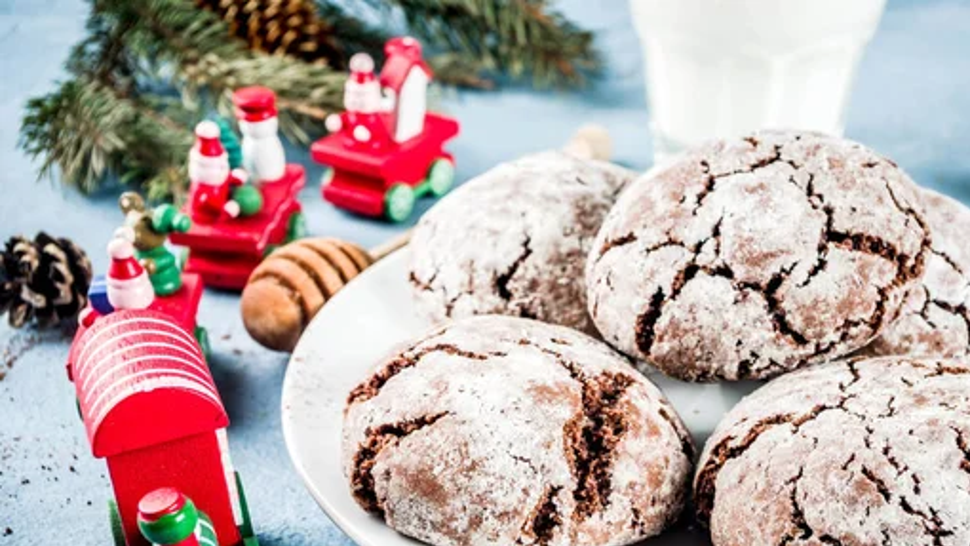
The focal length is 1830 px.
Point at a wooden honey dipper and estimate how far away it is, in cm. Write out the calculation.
Position in the image: (333, 269)
Opposite edges: (242, 318), (603, 132)
Apparent size = √((603 − 242)² + (318 − 132)²) = 406 px
Actual size ≈ 9.6 cm
Depth = focal length × actual size / apparent size = 1830 × 9.6 / 406 = 43.3 cm
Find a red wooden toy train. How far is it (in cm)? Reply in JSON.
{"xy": [174, 493], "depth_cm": 32.6}
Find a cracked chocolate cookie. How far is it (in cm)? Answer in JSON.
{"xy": [896, 484], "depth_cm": 32.5}
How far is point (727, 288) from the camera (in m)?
0.361
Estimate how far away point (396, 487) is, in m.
0.340
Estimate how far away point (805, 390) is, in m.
0.352
